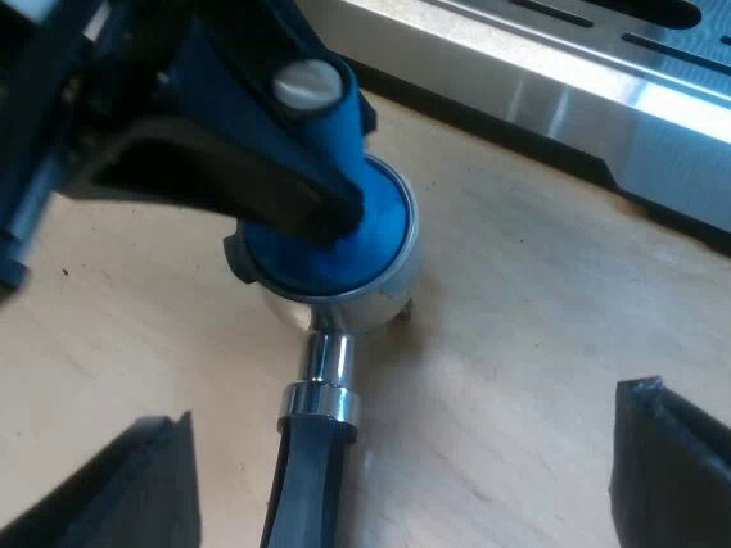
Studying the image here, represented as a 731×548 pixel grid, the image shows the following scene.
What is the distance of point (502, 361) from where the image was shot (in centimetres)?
29.3

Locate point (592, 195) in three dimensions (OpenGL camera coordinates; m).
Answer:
(0.097, 0.033, -0.332)

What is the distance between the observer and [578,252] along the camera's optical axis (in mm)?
317

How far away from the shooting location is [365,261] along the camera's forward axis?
0.789 feet

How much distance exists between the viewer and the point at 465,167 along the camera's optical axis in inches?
13.66

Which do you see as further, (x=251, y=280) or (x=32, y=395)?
(x=32, y=395)

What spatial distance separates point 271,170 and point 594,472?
6.09 inches

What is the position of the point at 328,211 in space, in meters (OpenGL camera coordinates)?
(-0.010, 0.017, -0.215)

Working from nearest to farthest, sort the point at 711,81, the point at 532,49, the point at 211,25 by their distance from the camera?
the point at 211,25
the point at 711,81
the point at 532,49

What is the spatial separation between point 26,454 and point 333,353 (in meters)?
0.122

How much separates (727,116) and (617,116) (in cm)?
3.8

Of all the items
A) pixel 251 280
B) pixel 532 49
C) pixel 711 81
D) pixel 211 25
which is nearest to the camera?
pixel 211 25

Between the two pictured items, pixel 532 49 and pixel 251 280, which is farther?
pixel 532 49

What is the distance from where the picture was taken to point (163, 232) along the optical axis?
342mm

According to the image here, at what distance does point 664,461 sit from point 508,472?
18.1 cm

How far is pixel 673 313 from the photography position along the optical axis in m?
0.297

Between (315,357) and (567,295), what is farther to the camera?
(567,295)

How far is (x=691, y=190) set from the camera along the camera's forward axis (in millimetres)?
292

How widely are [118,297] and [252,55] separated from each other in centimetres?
14.9

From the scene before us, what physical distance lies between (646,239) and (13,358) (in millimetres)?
256

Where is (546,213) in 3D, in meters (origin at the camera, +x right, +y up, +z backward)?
(0.076, 0.025, -0.329)

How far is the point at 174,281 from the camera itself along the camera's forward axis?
327 millimetres

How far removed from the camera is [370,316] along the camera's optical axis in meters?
0.258
